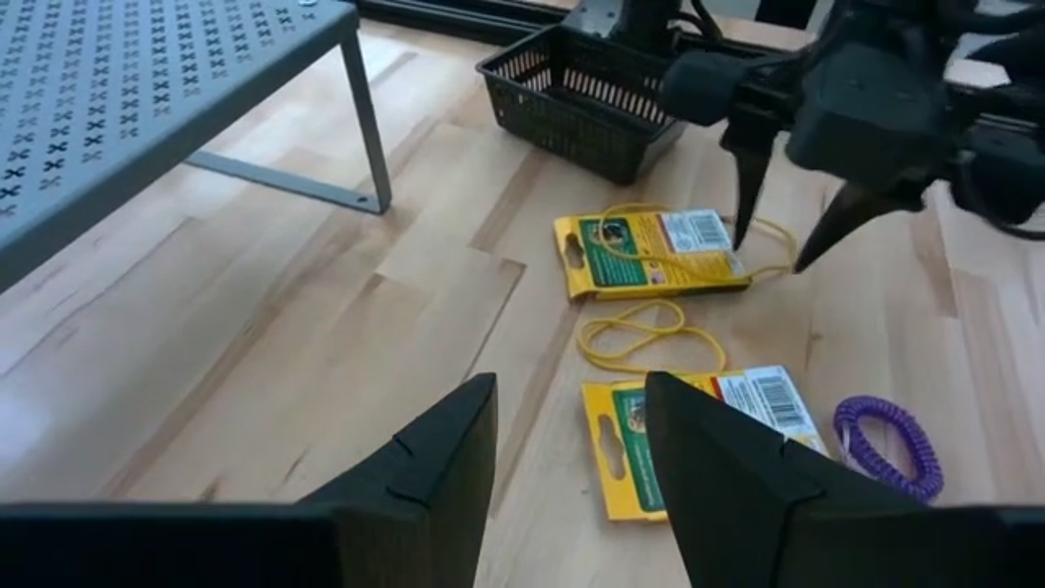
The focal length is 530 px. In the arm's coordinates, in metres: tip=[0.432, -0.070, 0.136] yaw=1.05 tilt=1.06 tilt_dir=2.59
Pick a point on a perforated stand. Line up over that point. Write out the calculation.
Perforated stand: pixel (133, 74)
Spot straight below the gripper: (534, 574)
Offset right in the image: about -0.177 m
Offset up in the image: about 0.160 m
Image right, in the arm's axes = (cos(yaw), sin(yaw)) = (cos(1.05), sin(1.05)) = (0.498, 0.867)
Image up, in the arm's axes = (-sin(yaw), cos(yaw)) = (-0.867, 0.498)
Move = offset right * image right + offset up * image up = -0.177 * (0.498, 0.867) + 0.160 * (-0.867, 0.498) = (-0.227, -0.074) m
New position = tip + move = (0.432, -0.070) + (-0.227, -0.074) = (0.205, -0.144) m
Length of the move = sqrt((-0.227)^2 + (-0.074)^2) = 0.239 m
Already lined up (within 0.02 m)? 0.239 >= 0.02, so no
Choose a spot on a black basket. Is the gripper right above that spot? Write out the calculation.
Black basket: pixel (572, 84)
Spot straight below the gripper: (534, 574)
Offset right in the image: about 0.036 m
Offset up in the image: about 0.398 m
Image right, in the arm's axes = (cos(yaw), sin(yaw)) = (cos(1.05), sin(1.05)) = (0.498, 0.867)
Image up, in the arm's axes = (-sin(yaw), cos(yaw)) = (-0.867, 0.498)
Move = offset right * image right + offset up * image up = 0.036 * (0.498, 0.867) + 0.398 * (-0.867, 0.498) = (-0.327, 0.229) m
New position = tip + move = (0.432, -0.070) + (-0.327, 0.229) = (0.105, 0.159) m
Length of the move = sqrt((-0.327)^2 + 0.229^2) = 0.399 m
Lined up (within 0.02 m)? 0.399 >= 0.02, so no
